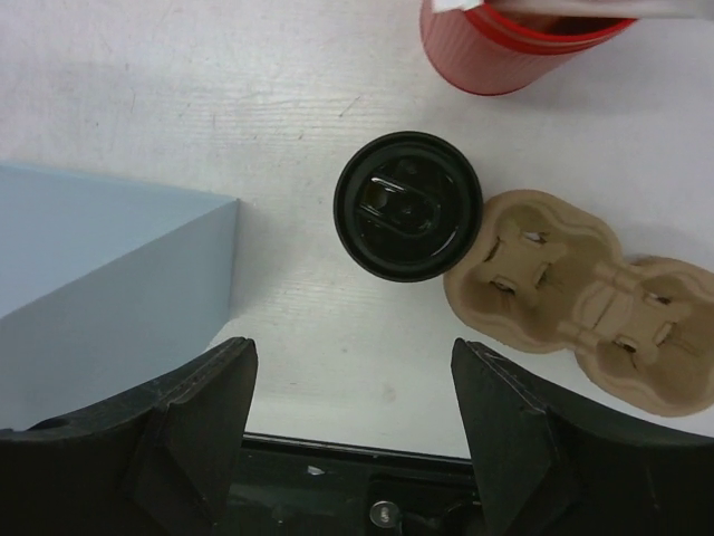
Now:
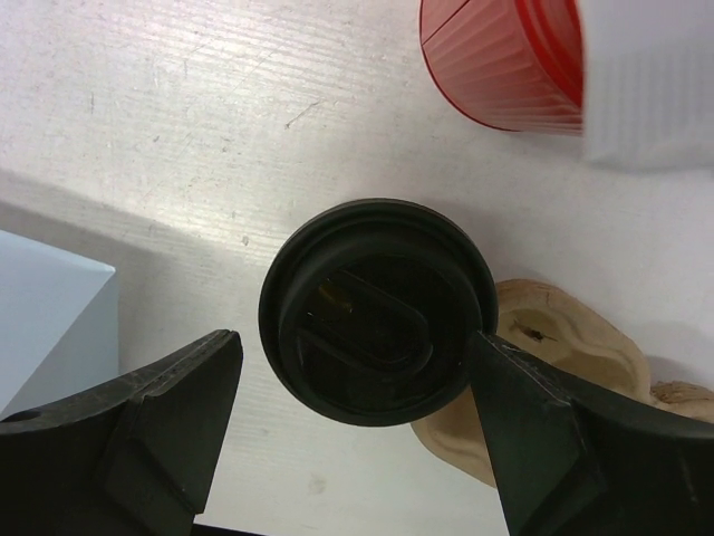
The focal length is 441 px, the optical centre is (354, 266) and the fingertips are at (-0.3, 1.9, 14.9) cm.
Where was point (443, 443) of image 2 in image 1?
[476, 317]
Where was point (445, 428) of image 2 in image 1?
[476, 307]
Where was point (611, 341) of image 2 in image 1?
[585, 219]
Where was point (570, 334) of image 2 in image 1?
[553, 219]
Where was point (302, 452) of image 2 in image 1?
[374, 365]
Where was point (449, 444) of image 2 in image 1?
[480, 318]
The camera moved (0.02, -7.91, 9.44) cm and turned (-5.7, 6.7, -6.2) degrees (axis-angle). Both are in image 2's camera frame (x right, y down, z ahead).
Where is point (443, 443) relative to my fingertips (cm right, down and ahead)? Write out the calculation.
In image 1: (476, 317)
Lens distortion: small
With the camera's turn undone = (476, 317) rotated by (5.7, -6.7, 6.2) degrees = (418, 282)
Disparity in y = 282 − 443 = -161 px
Pixels from centre = 282 − 266 = 16 px
Depth = (focal length × move down − pixels from centre × move ahead) ÷ disparity = (441 × (-7.91) − 16 × 9.44) ÷ (-161) = (-3488.31 − 151.04) ÷ (-161) = -3639.35 ÷ (-161) = 22.6 cm
Right of the camera = (x − centre x) × depth ÷ focal length = (443 − 354) × 22.6 ÷ 441 = 4.6 cm
Down from the camera = (y − centre y) × depth ÷ focal length = (443 − 266) × 22.6 ÷ 441 = 9.1 cm
From the fingertips = (right, down, depth) − fingertips = (4.6, 9.1, 22.6) − (-0.3, 1.9, 14.9) = (4.9, 7.2, 7.7) cm
Between the fingers? no
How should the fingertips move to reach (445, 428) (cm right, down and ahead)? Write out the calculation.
In image 1: (476, 307)
Lens distortion: small
With the camera's turn undone = (476, 307) rotated by (5.7, -6.7, 6.2) degrees = (419, 272)
Disparity in y = 272 − 428 = -156 px
Pixels from centre = 272 − 266 = 6 px
Depth = (focal length × move down − pixels from centre × move ahead) ÷ disparity = (441 × (-7.91) − 6 × 9.44) ÷ (-156) = (-3488.31 − 56.64) ÷ (-156) = -3544.95 ÷ (-156) = 22.7 cm
Right of the camera = (x − centre x) × depth ÷ focal length = (445 − 354) × 22.7 ÷ 441 = 4.7 cm
Down from the camera = (y − centre y) × depth ÷ focal length = (428 − 266) × 22.7 ÷ 441 = 8.3 cm
From the fingertips = (right, down, depth) − fingertips = (4.7, 8.3, 22.7) − (-0.3, 1.9, 14.9) = (5.0, 6.4, 7.8) cm
Between the fingers? no
